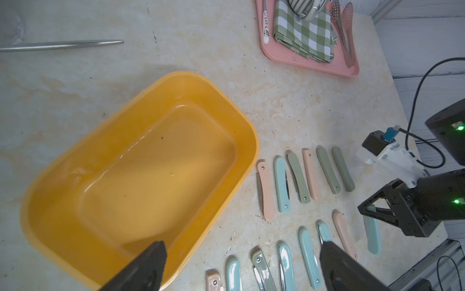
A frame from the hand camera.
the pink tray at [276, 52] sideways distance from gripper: 9.6 centimetres to the right
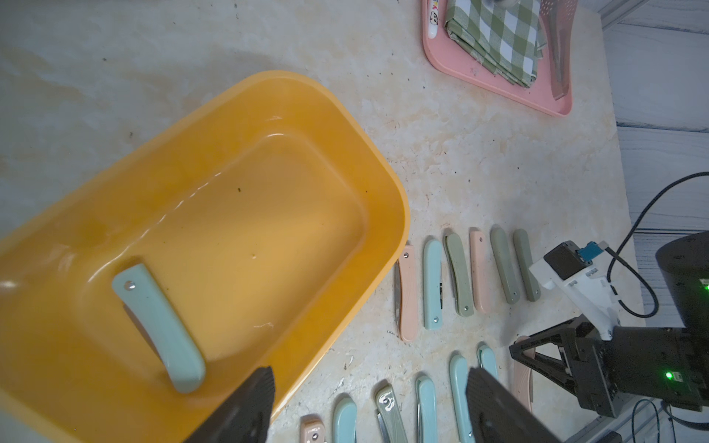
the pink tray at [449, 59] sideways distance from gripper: 12.0 centimetres to the right
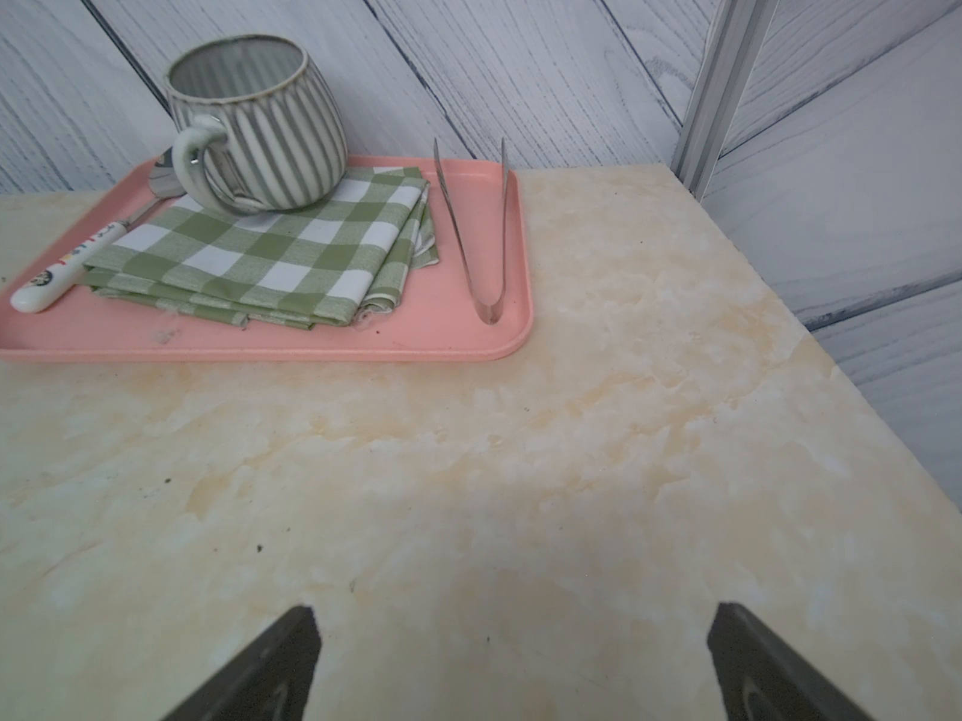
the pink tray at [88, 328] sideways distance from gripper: 25.2 centimetres to the left
